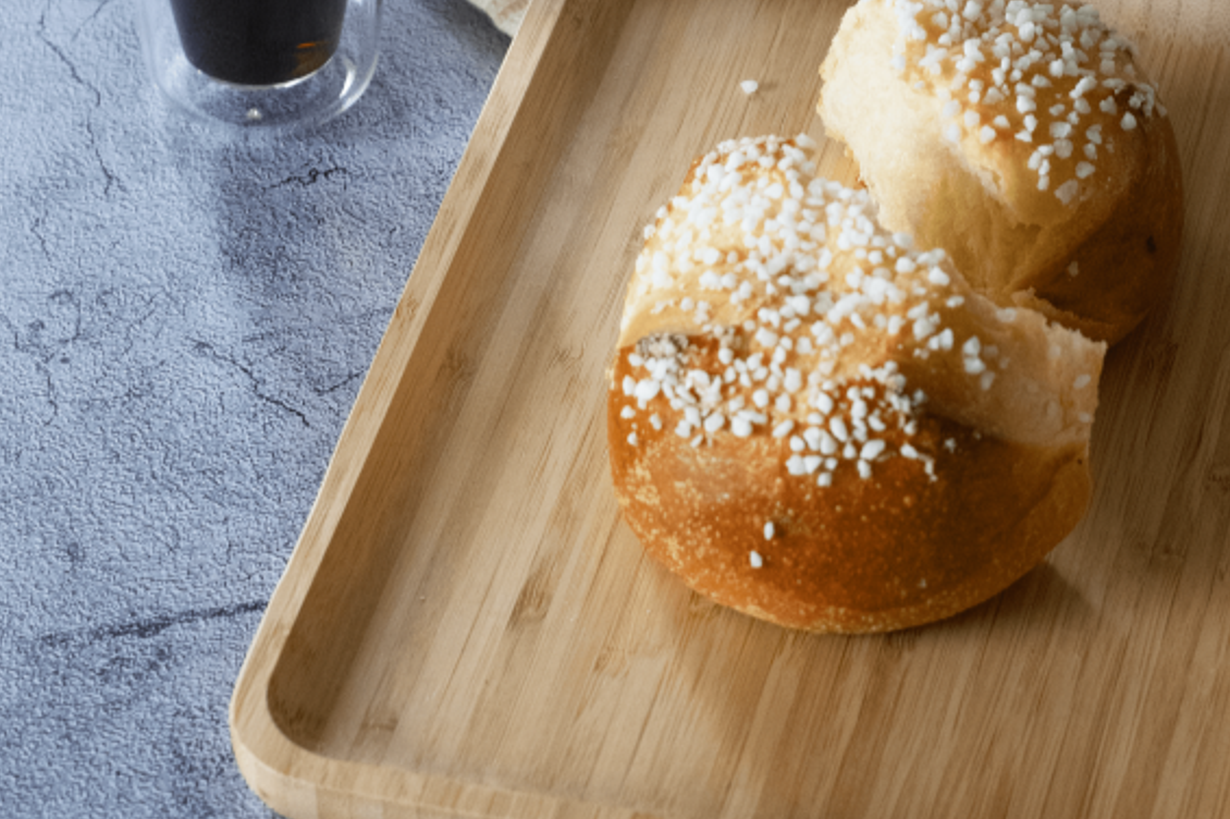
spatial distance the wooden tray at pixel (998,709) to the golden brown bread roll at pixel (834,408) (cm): 6.6
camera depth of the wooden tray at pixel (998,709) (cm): 59.7
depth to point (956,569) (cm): 59.0
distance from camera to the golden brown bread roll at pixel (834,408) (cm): 59.0
